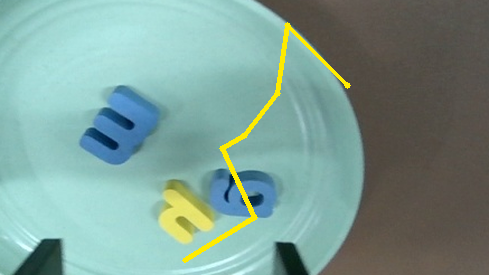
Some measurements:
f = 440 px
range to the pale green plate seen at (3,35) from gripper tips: 116 mm
